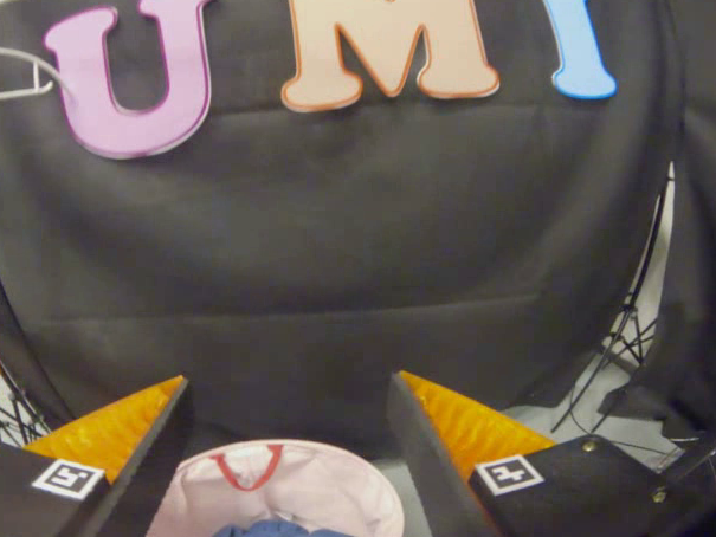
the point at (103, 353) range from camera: 22.5 in
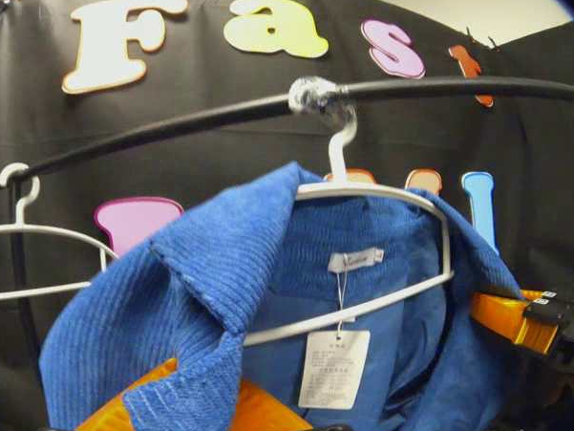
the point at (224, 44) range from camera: 20.9 in
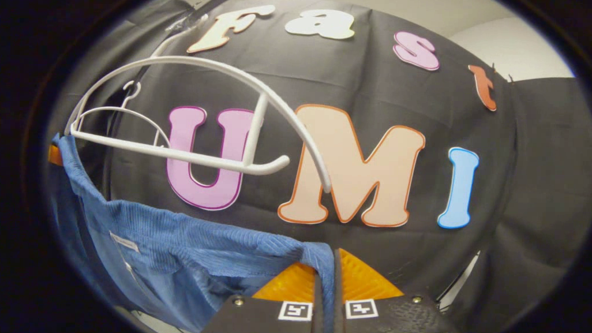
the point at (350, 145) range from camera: 15.3 in
